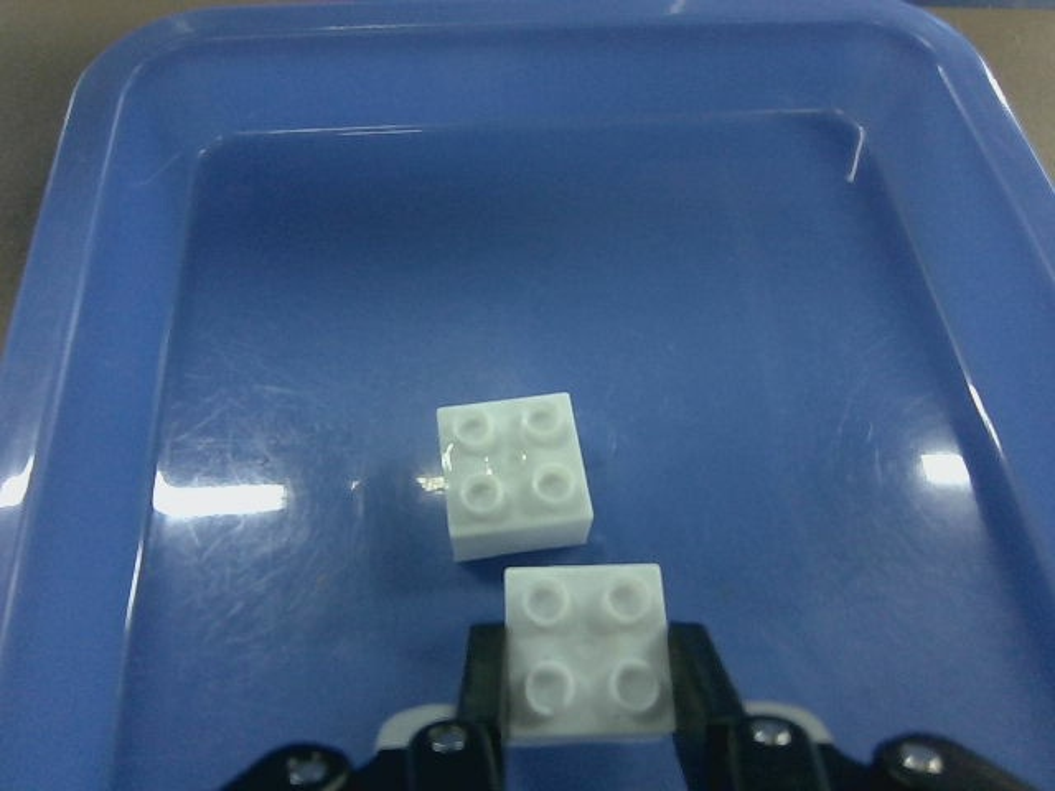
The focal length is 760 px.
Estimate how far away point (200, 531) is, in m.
0.184
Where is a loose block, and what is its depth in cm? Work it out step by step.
Location: (513, 477)
Endpoints: (503, 401), (525, 551)
Size in pixels = √((525 - 503)² + (551 - 401)²) = 152 px
Real size ≈ 3.5 cm
Depth = focal length · real size / size in pixels = 760 · 3.5 / 152 = 17.5 cm
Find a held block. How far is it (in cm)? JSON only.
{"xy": [587, 656], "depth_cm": 14.5}
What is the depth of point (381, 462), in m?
0.194
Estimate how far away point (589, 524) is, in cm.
17.0
